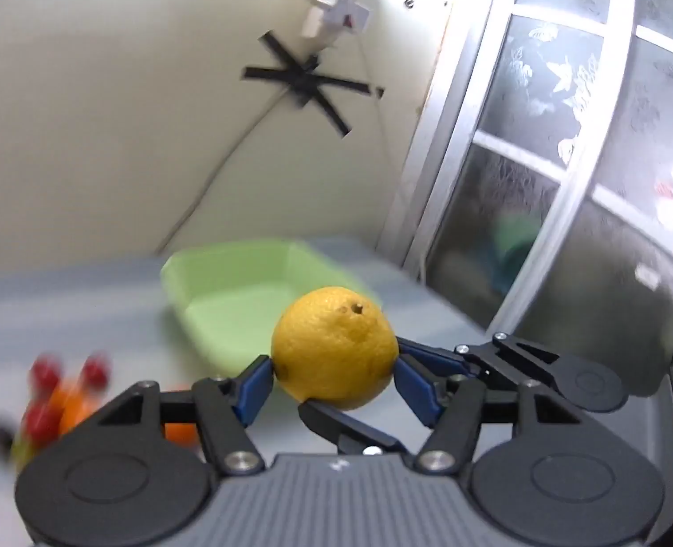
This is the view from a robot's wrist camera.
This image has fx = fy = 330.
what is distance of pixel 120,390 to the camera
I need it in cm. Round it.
21 cm
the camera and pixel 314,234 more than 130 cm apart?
no
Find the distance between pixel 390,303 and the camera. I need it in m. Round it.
0.43 m
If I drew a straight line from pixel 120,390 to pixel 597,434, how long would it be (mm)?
289 mm
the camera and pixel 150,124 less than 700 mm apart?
yes
